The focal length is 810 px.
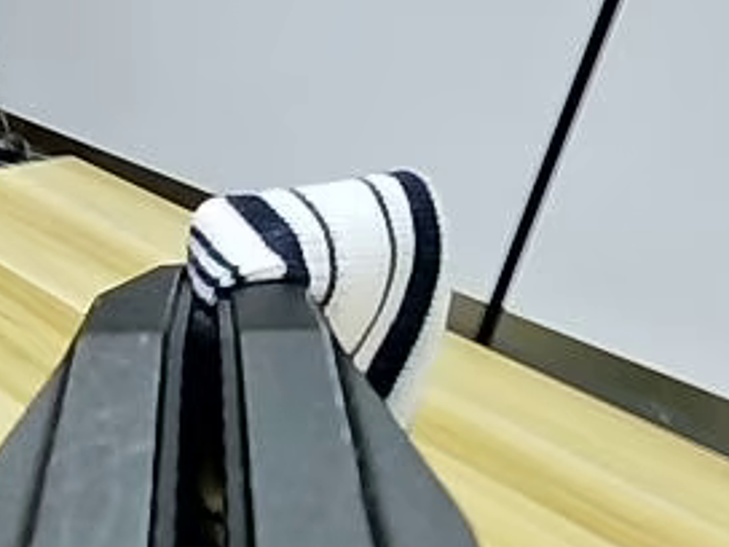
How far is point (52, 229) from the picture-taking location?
2.617 feet

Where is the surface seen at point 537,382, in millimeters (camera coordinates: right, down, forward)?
(157, 100, 805)

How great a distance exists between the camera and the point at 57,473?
2.44 inches

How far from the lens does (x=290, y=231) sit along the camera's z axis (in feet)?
0.32

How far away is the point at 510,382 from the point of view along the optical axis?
79.0cm

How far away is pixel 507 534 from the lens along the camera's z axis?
583 mm

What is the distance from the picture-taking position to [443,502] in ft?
0.22

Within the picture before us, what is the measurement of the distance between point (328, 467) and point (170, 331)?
0.02m

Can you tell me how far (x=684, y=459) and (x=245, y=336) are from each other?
745mm

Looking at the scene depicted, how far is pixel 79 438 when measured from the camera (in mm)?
65

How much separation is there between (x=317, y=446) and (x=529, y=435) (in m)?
0.67

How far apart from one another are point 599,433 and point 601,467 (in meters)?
0.06

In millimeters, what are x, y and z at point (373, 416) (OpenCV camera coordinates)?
(1, 12, 71)

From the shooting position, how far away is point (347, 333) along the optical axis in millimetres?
104

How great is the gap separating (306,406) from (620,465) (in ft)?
2.26

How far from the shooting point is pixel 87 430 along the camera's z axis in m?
0.07

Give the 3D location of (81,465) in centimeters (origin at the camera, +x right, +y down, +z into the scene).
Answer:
(-2.2, 1.5, 6.3)
